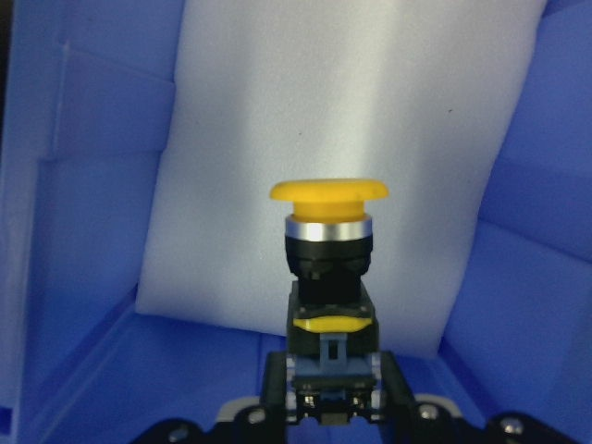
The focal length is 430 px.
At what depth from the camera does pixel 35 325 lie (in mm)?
128

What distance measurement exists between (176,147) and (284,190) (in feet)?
0.34

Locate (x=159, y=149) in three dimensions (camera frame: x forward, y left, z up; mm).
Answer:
(208, 67, 35)

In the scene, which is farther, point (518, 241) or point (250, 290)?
point (250, 290)

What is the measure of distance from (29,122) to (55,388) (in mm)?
94

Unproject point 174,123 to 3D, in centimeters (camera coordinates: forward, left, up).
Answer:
(21.5, 6.2, 4.9)

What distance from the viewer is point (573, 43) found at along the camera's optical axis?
0.614 feet

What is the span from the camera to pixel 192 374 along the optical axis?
0.20m

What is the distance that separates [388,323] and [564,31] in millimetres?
168

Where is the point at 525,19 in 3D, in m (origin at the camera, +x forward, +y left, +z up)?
(0.211, -0.112, 0.100)

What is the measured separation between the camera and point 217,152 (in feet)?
0.72

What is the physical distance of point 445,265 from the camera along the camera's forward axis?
0.24 m

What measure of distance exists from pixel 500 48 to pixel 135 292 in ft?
0.74

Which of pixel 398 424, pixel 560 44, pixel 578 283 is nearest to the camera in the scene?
pixel 398 424

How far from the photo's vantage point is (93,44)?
4.90 inches

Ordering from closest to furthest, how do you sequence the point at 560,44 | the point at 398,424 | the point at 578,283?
the point at 398,424 < the point at 578,283 < the point at 560,44

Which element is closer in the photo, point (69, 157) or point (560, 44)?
point (69, 157)

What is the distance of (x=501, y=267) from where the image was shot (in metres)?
0.21

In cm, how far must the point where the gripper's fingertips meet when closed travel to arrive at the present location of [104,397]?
9.1

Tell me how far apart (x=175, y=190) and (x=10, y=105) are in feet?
0.38

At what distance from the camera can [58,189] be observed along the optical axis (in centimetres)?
12.5

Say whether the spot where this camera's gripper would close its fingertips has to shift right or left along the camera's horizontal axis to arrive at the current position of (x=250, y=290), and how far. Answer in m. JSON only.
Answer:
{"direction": "left", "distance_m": 0.038}

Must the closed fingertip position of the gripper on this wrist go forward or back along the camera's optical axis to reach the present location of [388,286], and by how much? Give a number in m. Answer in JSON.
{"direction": "forward", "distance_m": 0.080}

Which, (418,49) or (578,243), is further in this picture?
(418,49)

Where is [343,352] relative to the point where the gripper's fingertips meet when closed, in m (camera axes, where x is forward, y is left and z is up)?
(-0.029, -0.002, 0.018)

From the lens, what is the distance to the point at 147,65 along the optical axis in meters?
0.17

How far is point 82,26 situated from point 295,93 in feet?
0.38
